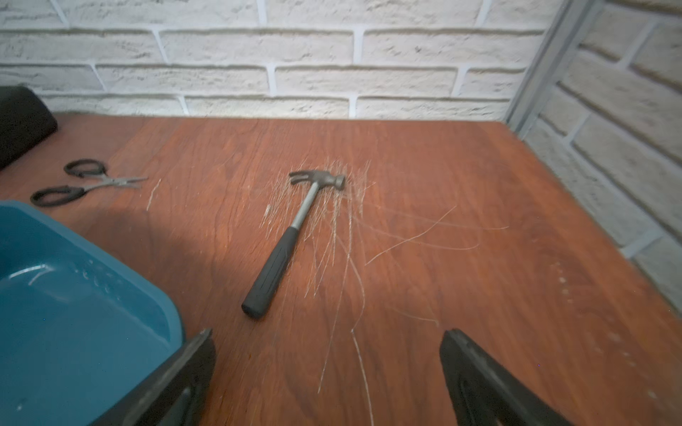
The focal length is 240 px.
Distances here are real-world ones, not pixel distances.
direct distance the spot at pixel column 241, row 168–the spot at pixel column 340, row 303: 0.21 metres.
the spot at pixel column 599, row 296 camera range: 0.19 metres.
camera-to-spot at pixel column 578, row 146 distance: 0.32 metres.
